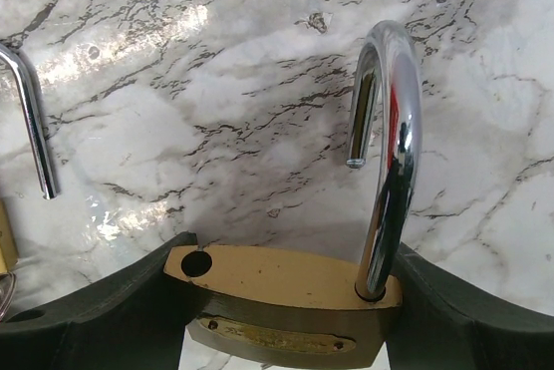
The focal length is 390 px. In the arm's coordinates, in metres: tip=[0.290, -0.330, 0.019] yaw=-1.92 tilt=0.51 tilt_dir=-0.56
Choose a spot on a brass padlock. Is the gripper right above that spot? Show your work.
Brass padlock: pixel (272, 306)
Going straight down, the gripper lands at: (285, 238)
Gap right in the picture ≈ -0.007 m
Gap up in the picture ≈ 0.005 m (measured in the arm's xy plane; from this camera angle, the point appears below the landing spot)
Picture right, in the arm's axes = (cos(yaw), sin(yaw)) = (cos(-1.92), sin(-1.92)) = (-0.342, -0.940)
Picture up, in the arm's axes = (-sin(yaw), cos(yaw)) = (0.940, -0.342)
Move = gap right × picture right + gap up × picture up = -0.007 × (-0.342, -0.940) + 0.005 × (0.940, -0.342) = (0.007, 0.005) m
New position = tip + move = (0.290, -0.330) + (0.007, 0.005) = (0.297, -0.325) m
Length of the move = √(0.007² + 0.005²) = 0.009 m
Lined up (within 0.02 m)? 0.009 < 0.02, so yes
